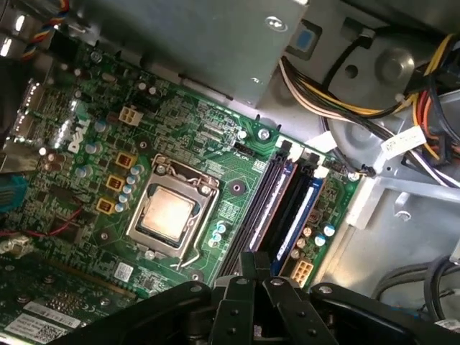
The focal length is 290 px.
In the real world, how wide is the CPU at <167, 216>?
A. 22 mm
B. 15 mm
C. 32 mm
C. 32 mm
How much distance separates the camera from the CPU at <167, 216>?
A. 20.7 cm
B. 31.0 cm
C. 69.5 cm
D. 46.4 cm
A. 20.7 cm
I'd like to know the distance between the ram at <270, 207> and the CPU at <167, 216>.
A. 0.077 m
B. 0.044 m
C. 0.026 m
A. 0.077 m
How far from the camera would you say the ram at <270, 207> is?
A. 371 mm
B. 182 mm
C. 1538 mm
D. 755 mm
B. 182 mm
